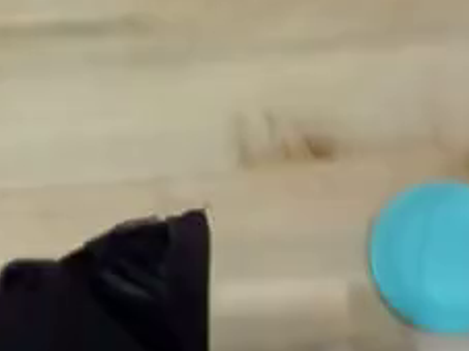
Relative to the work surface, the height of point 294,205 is zero centimetres.
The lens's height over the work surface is fifty-seven centimetres.
